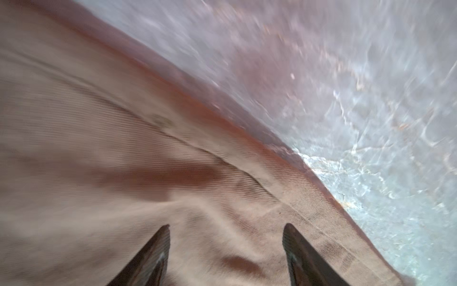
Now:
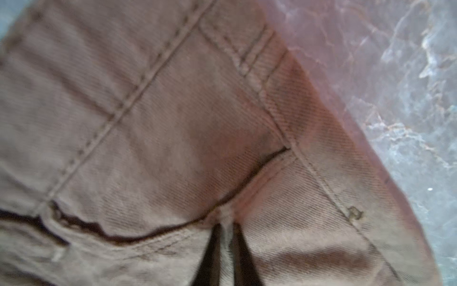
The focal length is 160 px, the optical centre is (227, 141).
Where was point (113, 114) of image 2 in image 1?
out of view
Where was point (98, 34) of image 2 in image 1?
out of view
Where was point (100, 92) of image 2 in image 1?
out of view
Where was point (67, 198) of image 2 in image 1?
out of view
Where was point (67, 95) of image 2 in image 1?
out of view
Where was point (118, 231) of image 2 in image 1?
out of view
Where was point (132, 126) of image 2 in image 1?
out of view
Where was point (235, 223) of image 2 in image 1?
moved
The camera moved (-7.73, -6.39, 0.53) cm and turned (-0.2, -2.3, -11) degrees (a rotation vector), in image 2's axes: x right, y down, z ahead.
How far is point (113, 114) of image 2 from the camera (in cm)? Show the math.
In image 1: out of view, so can't triangulate
Depth by eye: about 6.3 cm
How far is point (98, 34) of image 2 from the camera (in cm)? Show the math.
In image 1: out of view, so can't triangulate
Depth by eye: about 5.7 cm
